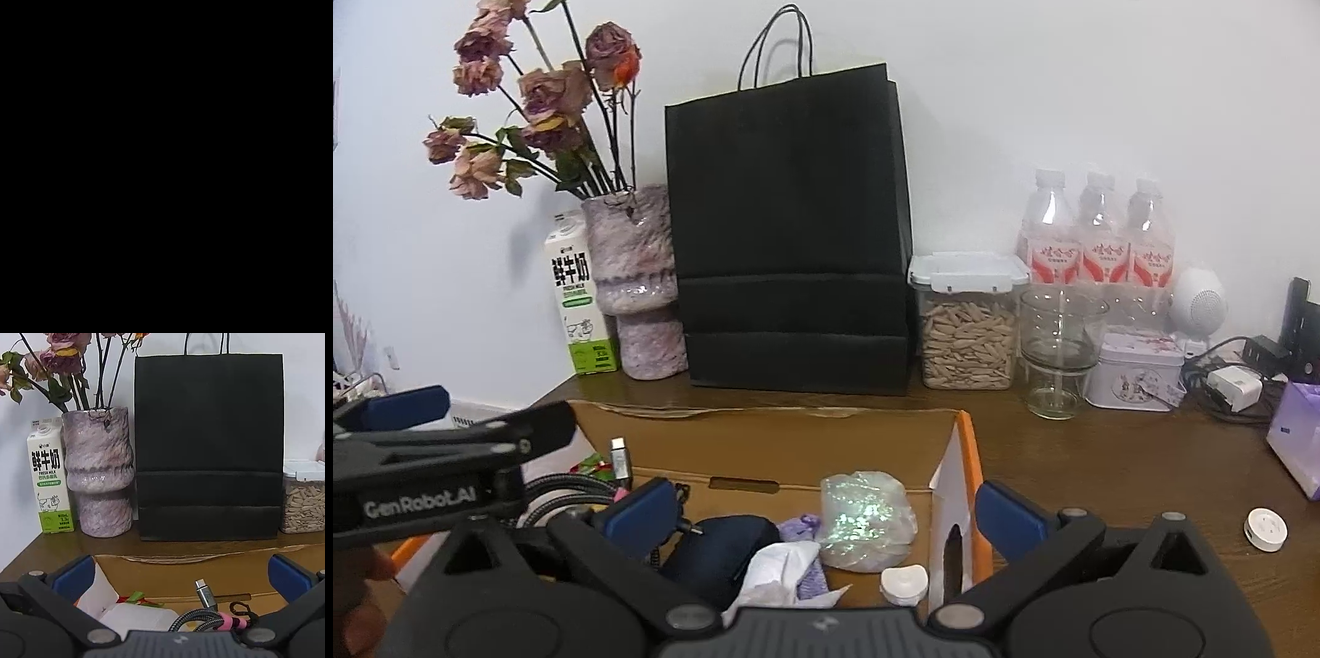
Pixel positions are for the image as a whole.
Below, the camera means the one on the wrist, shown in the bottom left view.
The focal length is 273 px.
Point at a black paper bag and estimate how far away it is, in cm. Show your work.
Location: (209, 445)
Edge pixels: (135, 424), (283, 424)
Span in pixels = 283 − 135 = 148 px
Real span ≈ 25.1 cm
Distance from the camera = focal length × real span ÷ span in pixels = 273 × 25.1 ÷ 148 = 46.3 cm
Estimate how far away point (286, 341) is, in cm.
48.8
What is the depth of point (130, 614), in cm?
19.9
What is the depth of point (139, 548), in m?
0.479
